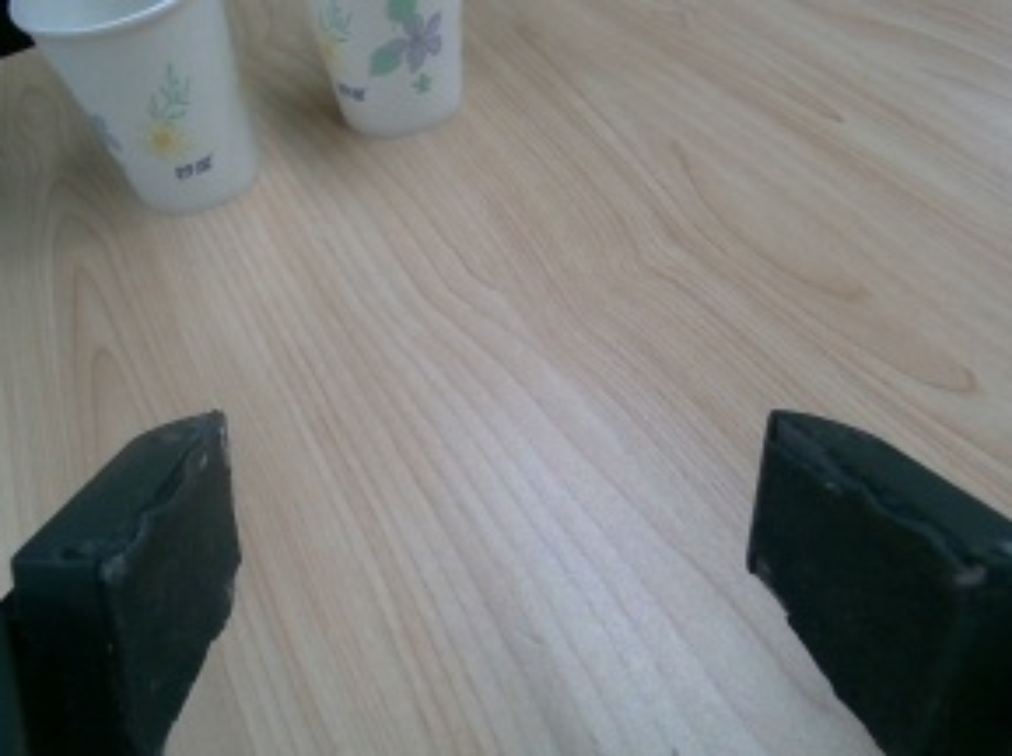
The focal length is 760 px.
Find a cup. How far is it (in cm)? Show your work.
Location: (390, 40)
Opposite edges: (327, 68), (460, 68)
Apparent span = 460 − 327 = 133 px
Real span ≈ 5.3 cm
Depth = focal length × real span / apparent span = 760 × 5.3 / 133 = 30.3 cm
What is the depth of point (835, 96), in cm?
29.5
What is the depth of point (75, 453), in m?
0.240
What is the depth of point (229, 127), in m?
0.287
